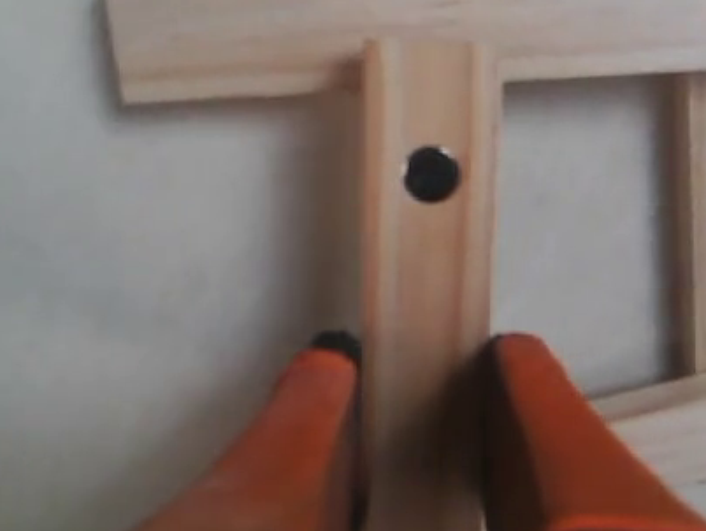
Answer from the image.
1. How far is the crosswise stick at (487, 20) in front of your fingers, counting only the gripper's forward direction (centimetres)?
2.0 cm
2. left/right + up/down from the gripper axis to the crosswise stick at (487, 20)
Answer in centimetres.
right: 0.9 cm, then up: 4.9 cm
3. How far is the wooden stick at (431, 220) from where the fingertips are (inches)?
1.1 in
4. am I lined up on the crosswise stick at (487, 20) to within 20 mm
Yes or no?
no
